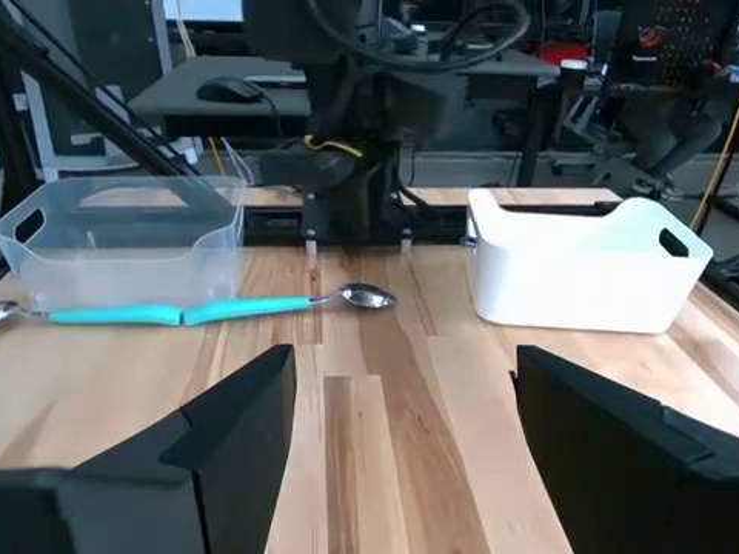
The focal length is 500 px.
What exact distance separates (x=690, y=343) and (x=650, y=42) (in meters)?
1.90

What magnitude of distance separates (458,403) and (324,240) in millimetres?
263

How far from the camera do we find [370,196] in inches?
16.64

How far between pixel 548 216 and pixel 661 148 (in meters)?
2.89

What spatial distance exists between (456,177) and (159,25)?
77.94 inches

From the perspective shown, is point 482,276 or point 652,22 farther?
point 652,22

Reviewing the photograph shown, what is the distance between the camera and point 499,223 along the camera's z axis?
0.51 meters

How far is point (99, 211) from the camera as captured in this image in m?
0.52

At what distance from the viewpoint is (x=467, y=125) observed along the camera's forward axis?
11.278 feet

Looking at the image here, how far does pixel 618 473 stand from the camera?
0.229ft

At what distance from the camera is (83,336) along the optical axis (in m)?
0.41

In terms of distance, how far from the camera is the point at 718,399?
1.245ft

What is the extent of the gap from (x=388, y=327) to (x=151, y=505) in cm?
39.9

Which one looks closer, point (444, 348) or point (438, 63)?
point (438, 63)

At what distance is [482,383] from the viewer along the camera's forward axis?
0.39 m

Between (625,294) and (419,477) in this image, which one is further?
(625,294)

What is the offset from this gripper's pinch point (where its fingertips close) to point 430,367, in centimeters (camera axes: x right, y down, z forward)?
(3.9, 5.4, 29.0)

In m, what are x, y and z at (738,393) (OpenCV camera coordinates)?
(0.286, 0.090, 0.387)

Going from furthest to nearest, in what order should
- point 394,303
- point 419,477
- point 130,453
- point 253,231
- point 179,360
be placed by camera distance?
point 253,231, point 394,303, point 179,360, point 419,477, point 130,453

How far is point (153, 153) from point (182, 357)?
0.805ft

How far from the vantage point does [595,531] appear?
7.6cm

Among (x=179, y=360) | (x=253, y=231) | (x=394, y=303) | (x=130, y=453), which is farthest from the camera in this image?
(x=253, y=231)

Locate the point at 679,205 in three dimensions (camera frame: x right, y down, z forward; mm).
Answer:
(1820, -420, 2924)

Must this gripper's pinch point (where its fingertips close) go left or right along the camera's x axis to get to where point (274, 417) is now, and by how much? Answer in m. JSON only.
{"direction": "left", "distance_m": 0.026}

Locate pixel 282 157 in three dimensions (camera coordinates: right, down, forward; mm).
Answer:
(-55, -76, 316)

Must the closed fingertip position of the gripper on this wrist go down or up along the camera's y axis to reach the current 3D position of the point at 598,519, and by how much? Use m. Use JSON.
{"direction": "down", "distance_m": 0.018}

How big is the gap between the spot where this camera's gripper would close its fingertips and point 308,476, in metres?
0.23
